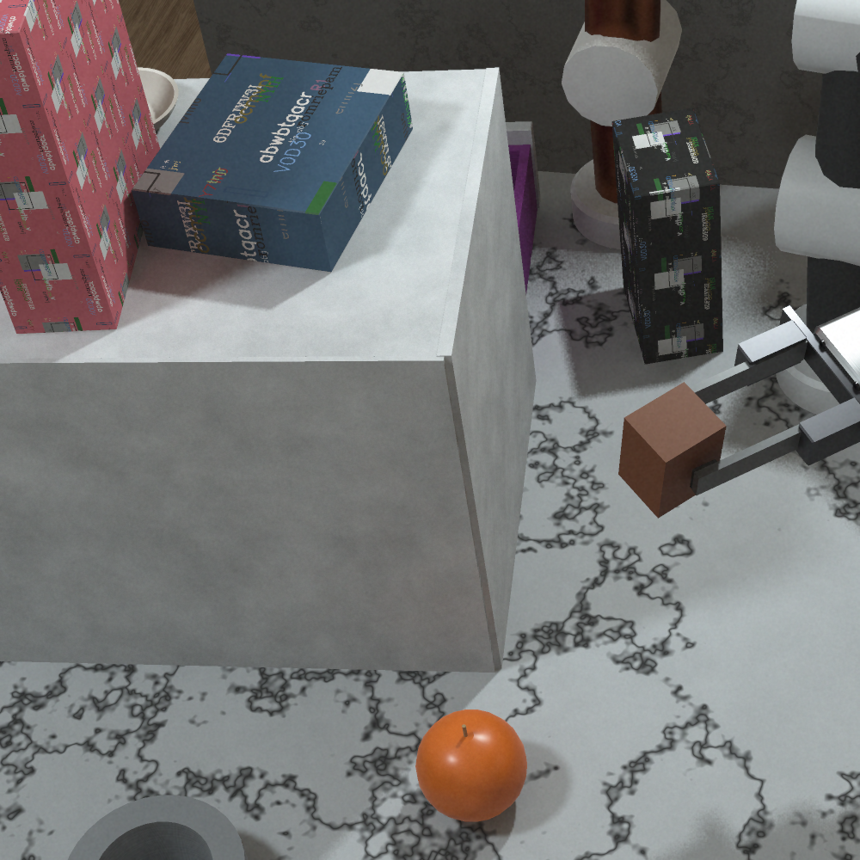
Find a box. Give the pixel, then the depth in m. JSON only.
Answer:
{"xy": [669, 235], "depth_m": 1.406}

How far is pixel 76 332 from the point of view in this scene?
115.2 cm

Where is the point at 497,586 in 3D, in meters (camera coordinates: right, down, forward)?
(0.046, 0.106, 1.284)

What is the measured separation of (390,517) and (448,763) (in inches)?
6.22

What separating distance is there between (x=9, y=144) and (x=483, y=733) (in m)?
0.46

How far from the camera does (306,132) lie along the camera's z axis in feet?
3.90

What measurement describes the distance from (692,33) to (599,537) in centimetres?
59.9

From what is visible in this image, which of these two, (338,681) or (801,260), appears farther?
(801,260)

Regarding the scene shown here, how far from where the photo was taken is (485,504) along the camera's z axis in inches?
48.37

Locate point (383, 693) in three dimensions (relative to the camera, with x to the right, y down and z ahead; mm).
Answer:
(-32, 181, 1303)

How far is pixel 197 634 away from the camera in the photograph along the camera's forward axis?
1314 mm

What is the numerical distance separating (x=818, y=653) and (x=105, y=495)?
487mm

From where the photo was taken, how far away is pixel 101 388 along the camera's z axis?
114.6 cm

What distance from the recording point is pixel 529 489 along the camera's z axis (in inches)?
55.86

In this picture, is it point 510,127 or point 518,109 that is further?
point 518,109

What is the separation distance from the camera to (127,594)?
50.83 inches

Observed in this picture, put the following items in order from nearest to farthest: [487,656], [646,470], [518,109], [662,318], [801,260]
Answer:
[646,470]
[487,656]
[662,318]
[801,260]
[518,109]

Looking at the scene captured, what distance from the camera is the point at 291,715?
1.30 metres
